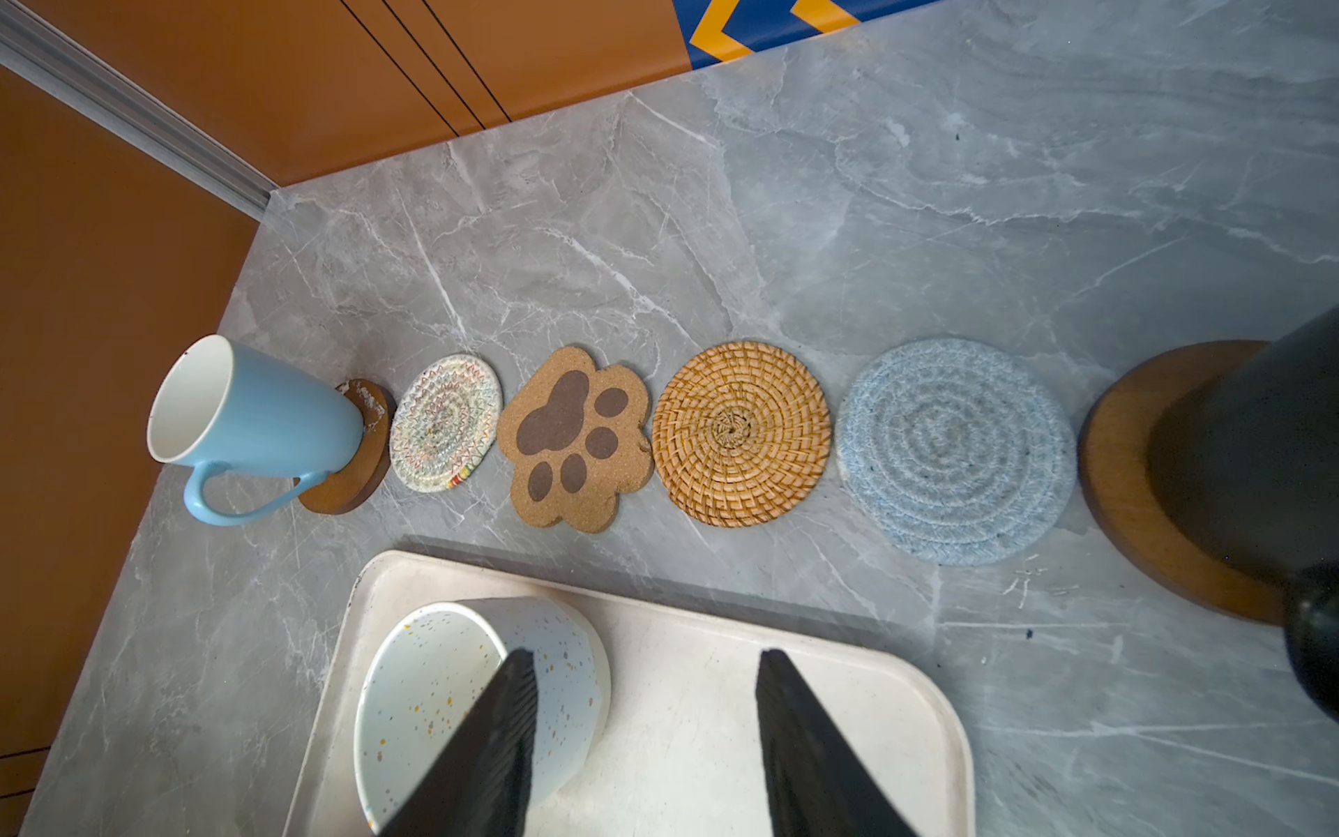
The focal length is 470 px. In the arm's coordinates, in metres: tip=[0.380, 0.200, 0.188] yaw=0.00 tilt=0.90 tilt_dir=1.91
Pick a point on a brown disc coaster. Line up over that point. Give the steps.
Brown disc coaster: pixel (741, 425)
Going straight down, the gripper lands at: (776, 625)
Offset right in the image ≈ -0.010 m
Offset up in the image ≈ 0.102 m
Image right, in the arm's axes = (cos(yaw), sin(yaw)) = (cos(0.00), sin(0.00)) = (1.000, 0.000)
Image up, in the arm's axes = (-sin(yaw), cos(yaw)) = (0.000, 1.000)
Move = offset right × image right + offset up × image up = -0.010 × (1.000, 0.000) + 0.102 × (0.000, 1.000) = (-0.010, 0.102) m
New position = tip + move = (0.380, 0.200) + (-0.010, 0.102) = (0.370, 0.302) m
Distance to move = √((-0.010)² + 0.102²) = 0.102 m
Lined up before the move (within 0.02 m)? 0.102 ≥ 0.02, so no
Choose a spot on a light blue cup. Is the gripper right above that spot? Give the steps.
Light blue cup: pixel (244, 413)
Going straight down, the gripper lands at: (776, 625)
Offset right in the image ≈ -0.311 m
Offset up in the image ≈ 0.118 m
Image right, in the arm's axes = (cos(yaw), sin(yaw)) = (cos(0.00), sin(0.00)) = (1.000, 0.000)
Image up, in the arm's axes = (-sin(yaw), cos(yaw)) = (0.000, 1.000)
Move = offset right × image right + offset up × image up = -0.311 × (1.000, 0.000) + 0.118 × (0.000, 1.000) = (-0.311, 0.118) m
New position = tip + move = (0.380, 0.200) + (-0.311, 0.118) = (0.069, 0.318) m
Distance to move = √((-0.311)² + 0.118²) = 0.333 m
Lined up (within 0.02 m)? 0.333 ≥ 0.02, so no
